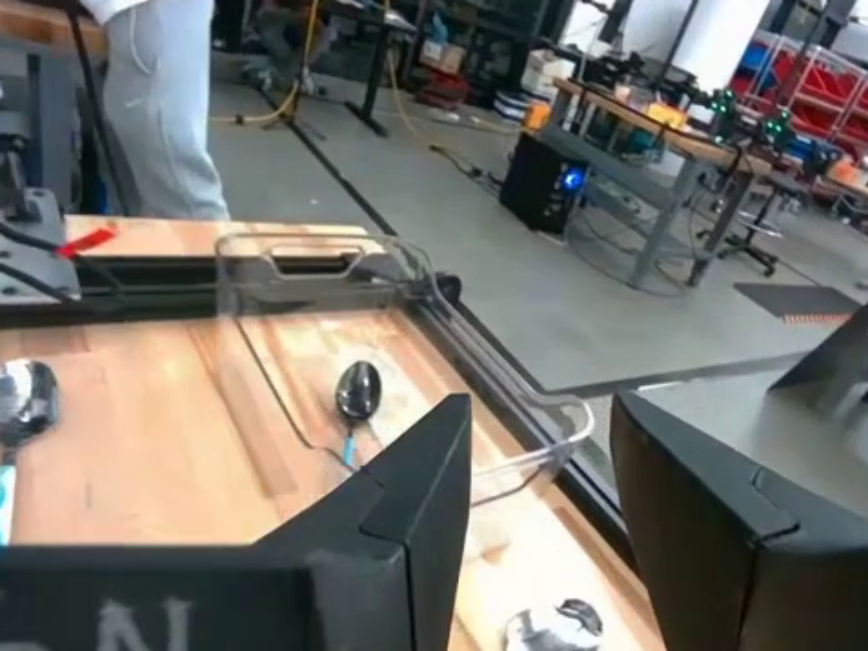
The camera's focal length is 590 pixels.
After a 10 centimetres push forward along its pointing axis, is the end effector still shy of the handle seen at [2, 499]?
Yes

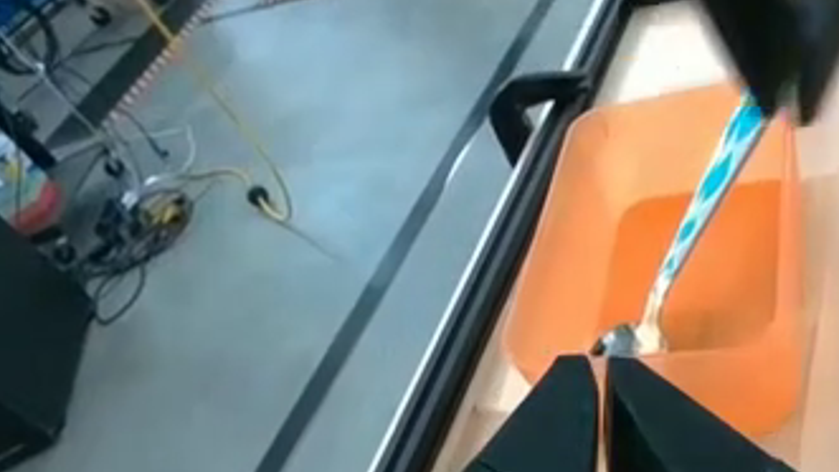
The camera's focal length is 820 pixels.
After a 20 centimetres push forward along its pointing axis, is the end effector still shy of the orange tray seen at [637, 145]?
Yes

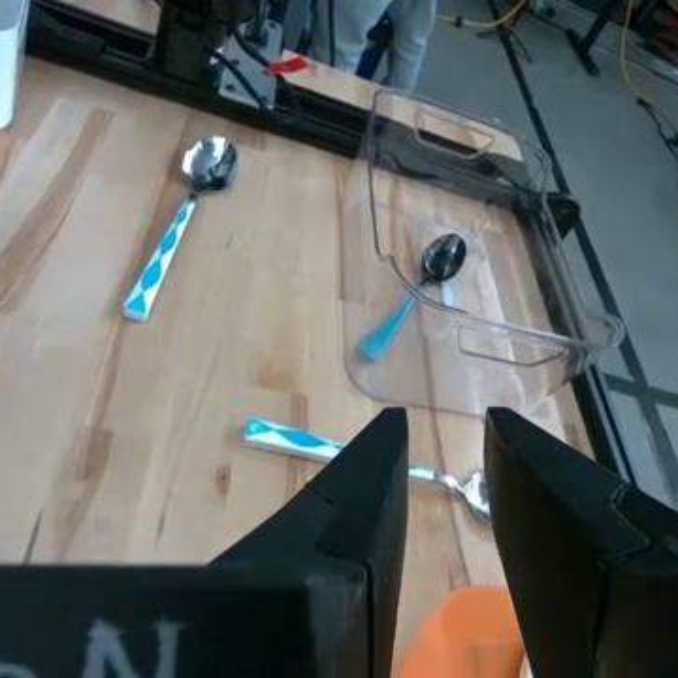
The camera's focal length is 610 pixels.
After a 56 centimetres push forward along its pointing axis, is the end effector still shy of the handle seen at [138, 304]?
No

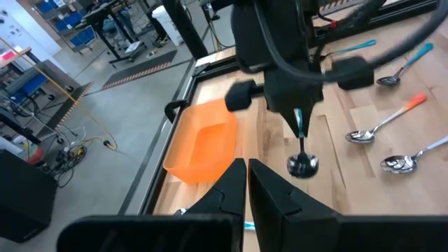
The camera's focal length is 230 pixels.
After a 40 centimetres push forward along its pointing axis, is the end effector still shy of the orange handle seen at [421, 97]?
No

